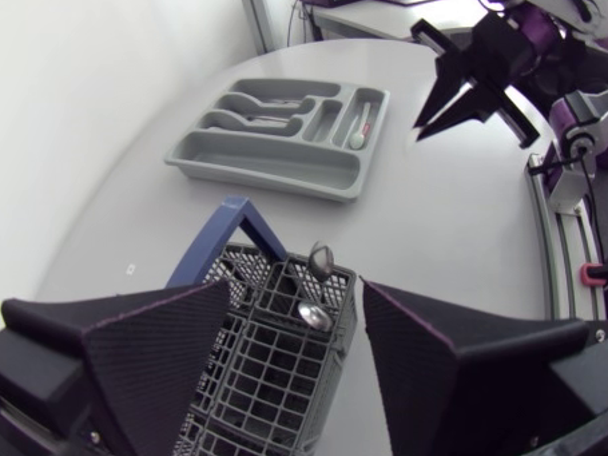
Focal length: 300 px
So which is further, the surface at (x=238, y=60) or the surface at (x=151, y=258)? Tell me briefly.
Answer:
The surface at (x=238, y=60) is the farther one.
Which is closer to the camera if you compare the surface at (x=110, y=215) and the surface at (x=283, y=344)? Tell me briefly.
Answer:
It looks like the surface at (x=283, y=344) is nearer.
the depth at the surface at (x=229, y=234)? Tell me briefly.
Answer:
The depth is 182 millimeters.
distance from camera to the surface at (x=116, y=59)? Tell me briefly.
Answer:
I'd say 580 millimeters.
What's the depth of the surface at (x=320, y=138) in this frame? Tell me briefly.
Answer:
Roughly 519 millimeters.
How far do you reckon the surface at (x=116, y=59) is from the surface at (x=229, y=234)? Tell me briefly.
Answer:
Straight line: 731 millimeters.
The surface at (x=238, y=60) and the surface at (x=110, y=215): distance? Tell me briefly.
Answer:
They're about 862 millimeters apart.
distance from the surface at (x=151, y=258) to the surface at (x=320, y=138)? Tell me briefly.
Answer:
The distance is about 356 millimeters.
